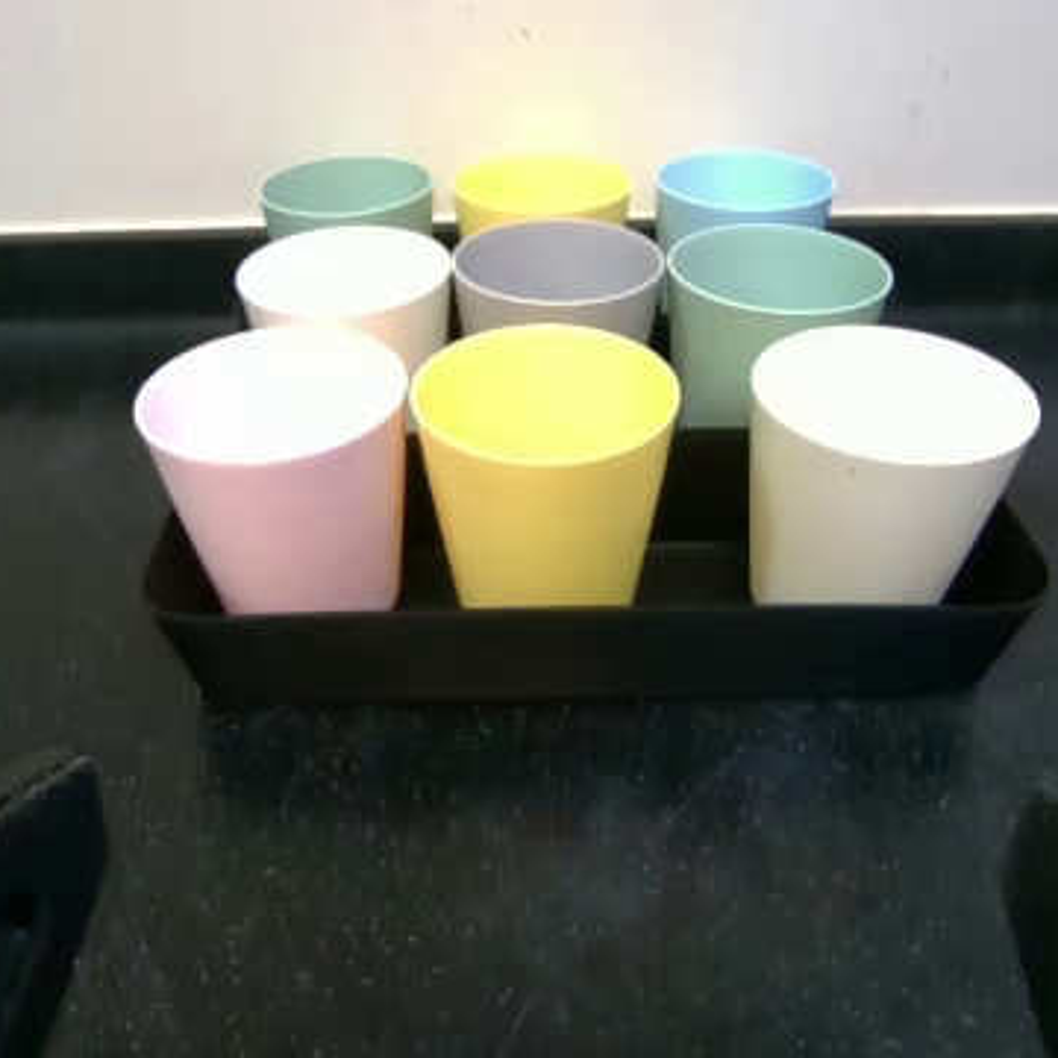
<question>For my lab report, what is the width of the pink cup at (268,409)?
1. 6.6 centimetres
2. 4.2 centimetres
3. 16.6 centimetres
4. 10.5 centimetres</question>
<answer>1</answer>
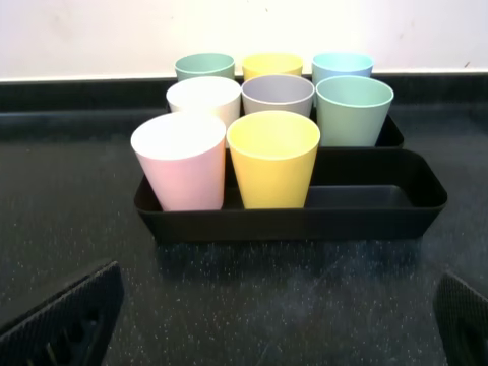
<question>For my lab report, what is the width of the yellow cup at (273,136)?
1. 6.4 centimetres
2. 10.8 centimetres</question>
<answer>1</answer>
